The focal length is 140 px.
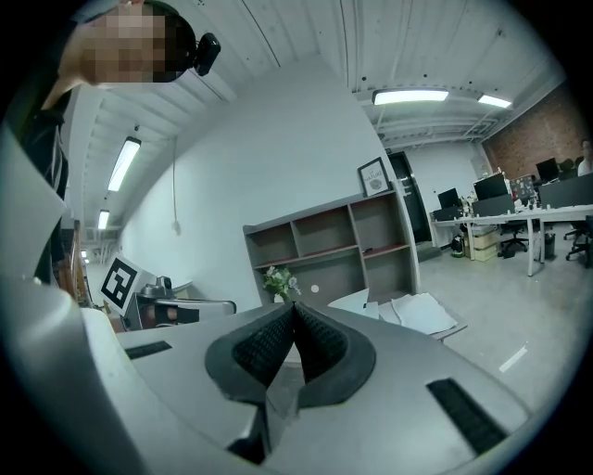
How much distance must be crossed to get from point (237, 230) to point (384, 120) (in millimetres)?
3007

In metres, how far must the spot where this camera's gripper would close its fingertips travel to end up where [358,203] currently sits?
0.690

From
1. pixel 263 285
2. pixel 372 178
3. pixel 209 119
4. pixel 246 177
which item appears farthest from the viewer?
pixel 209 119

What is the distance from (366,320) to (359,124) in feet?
3.605

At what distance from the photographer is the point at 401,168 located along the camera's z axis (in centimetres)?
280.0

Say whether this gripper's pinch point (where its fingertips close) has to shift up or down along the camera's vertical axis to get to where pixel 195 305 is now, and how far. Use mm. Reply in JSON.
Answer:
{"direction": "down", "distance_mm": 37}

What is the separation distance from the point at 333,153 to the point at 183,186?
1.481m

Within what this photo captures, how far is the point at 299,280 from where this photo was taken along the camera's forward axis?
2.854ft

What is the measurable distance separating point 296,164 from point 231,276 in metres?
0.971

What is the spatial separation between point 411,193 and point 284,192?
3467 millimetres

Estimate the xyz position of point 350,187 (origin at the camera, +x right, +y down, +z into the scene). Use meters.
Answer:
(0.312, -0.279, 0.781)

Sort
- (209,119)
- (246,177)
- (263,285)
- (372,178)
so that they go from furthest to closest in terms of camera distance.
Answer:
(209,119)
(246,177)
(263,285)
(372,178)

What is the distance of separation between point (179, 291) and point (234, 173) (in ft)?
3.242

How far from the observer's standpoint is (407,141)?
243.5 centimetres

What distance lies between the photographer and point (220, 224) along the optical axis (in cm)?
104.2

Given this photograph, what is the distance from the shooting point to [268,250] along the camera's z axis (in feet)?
3.036

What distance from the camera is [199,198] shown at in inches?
43.94

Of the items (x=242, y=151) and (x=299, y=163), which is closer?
(x=299, y=163)

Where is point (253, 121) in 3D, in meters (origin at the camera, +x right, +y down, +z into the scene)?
(-0.378, -0.957, 0.958)

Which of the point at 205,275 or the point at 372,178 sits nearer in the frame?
the point at 372,178

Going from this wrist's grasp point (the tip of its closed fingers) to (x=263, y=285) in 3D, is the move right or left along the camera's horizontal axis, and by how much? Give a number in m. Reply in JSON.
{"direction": "left", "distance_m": 0.202}

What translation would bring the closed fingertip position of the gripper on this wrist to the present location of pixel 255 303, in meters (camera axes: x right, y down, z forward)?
(-0.319, 0.471, 0.865)

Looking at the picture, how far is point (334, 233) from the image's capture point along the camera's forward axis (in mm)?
811

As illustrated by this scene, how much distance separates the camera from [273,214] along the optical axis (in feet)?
2.991

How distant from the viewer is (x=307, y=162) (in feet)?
2.779

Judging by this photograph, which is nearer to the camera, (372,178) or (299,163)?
(372,178)

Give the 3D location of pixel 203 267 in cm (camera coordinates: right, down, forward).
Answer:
(-86.6, 30.2, 111.6)
